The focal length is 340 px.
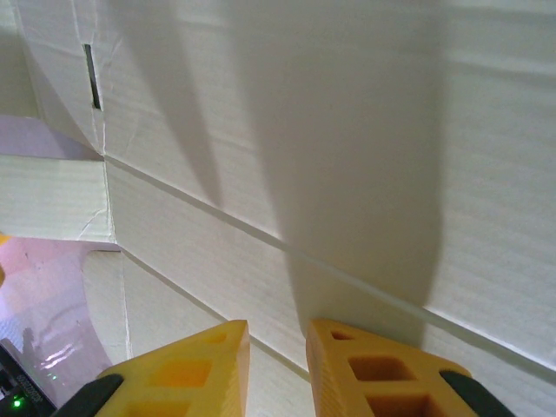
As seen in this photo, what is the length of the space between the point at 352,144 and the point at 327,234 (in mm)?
22

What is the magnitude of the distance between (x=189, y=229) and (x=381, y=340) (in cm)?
6.5

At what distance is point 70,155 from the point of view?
14.0 centimetres

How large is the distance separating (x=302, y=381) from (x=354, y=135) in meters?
0.075

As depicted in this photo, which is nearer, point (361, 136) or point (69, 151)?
point (361, 136)

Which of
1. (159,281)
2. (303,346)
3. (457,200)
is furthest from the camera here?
(159,281)

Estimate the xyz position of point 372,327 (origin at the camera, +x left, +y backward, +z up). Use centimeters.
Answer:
(-2.3, -8.0, -2.8)

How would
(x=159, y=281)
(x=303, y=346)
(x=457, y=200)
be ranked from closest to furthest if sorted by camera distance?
1. (x=457, y=200)
2. (x=303, y=346)
3. (x=159, y=281)

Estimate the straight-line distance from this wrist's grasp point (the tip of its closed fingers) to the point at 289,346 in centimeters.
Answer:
0.9

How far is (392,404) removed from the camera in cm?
5.9

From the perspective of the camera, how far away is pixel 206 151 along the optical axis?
93mm

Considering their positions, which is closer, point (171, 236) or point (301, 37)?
point (301, 37)

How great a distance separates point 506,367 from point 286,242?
5.2cm

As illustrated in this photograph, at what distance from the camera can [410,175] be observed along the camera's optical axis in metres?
0.064

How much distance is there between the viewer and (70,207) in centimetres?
13.4

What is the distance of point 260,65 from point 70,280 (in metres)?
0.175

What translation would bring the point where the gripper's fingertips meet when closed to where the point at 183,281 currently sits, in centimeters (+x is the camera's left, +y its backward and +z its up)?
(3.3, -2.8, 1.0)

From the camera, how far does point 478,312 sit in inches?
2.55

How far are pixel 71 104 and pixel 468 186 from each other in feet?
0.438

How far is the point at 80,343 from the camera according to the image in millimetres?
219

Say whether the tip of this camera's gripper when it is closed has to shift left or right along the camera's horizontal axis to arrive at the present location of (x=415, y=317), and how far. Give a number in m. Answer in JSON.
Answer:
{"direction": "right", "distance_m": 0.029}

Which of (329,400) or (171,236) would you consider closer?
(329,400)

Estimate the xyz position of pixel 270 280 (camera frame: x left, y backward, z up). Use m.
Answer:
(0.001, -0.095, -0.020)

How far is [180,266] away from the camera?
0.119 m

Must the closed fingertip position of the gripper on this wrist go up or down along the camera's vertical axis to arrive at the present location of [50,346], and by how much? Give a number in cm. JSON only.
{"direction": "down", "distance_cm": 7.1}

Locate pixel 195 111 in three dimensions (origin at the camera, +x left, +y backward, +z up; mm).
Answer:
(21, -91, 26)

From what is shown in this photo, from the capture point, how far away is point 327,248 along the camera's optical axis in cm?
8.0
